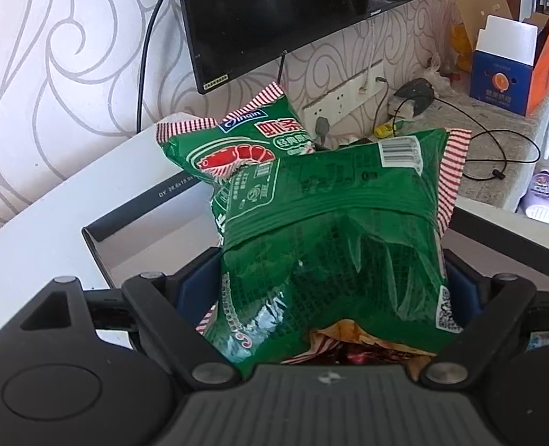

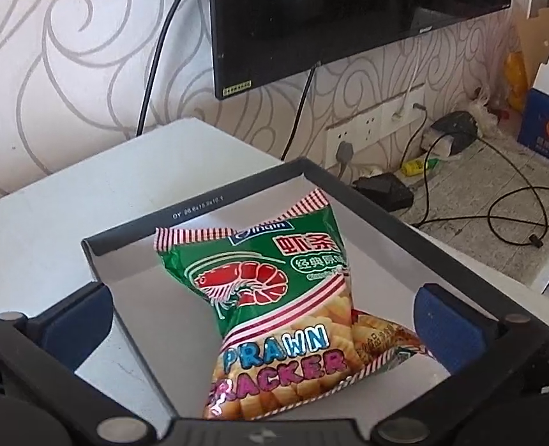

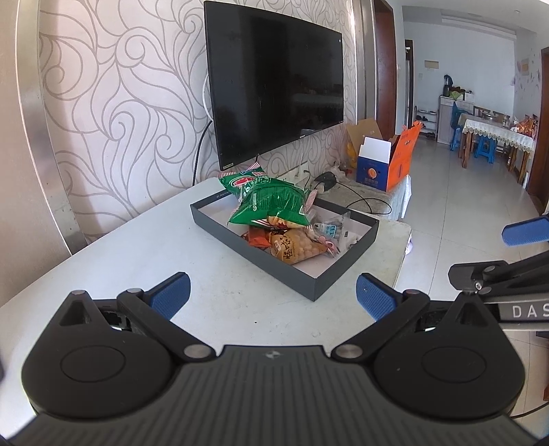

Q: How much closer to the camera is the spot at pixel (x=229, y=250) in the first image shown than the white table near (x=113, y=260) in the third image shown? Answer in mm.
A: 264
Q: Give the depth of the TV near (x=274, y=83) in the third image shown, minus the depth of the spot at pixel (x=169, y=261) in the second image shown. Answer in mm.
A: 588
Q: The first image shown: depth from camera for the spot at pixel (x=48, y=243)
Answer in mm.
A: 307
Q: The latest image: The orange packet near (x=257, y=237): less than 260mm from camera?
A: no
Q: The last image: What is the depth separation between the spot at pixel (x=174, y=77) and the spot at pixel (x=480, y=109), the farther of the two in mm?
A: 2867
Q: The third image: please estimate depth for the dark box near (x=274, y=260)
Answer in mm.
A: 334
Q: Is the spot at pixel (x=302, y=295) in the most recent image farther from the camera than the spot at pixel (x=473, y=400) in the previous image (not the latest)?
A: yes
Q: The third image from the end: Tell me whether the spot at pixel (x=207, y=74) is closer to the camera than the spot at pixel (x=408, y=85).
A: yes
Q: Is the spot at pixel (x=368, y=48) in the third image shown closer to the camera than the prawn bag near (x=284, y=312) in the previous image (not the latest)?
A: no
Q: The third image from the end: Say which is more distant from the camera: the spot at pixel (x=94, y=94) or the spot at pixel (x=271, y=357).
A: spot at pixel (x=94, y=94)
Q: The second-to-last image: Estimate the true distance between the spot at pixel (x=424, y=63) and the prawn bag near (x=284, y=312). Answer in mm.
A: 959
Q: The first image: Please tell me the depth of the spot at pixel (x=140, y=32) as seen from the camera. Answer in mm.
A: 481
